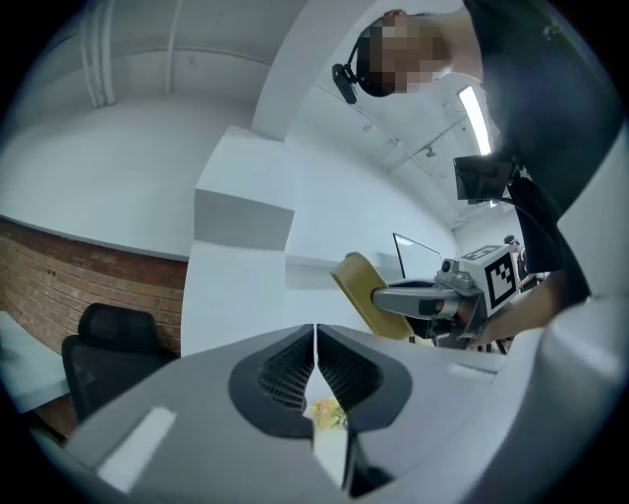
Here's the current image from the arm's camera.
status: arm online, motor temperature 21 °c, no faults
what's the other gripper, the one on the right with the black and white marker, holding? it's holding a yellow object with a flat, rounded shape.
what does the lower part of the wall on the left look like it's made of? reddish-brown brick
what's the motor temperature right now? 21 °c
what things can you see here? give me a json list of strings ["person", "office chair", "brick wall", "white wall", "ceiling light", "black gripper fingers", "second gripper with a black and white marker", "yellow object", "white table"]
Estimate the camera's range to the spot at (x=361, y=288). Roughly 7.8 inches.
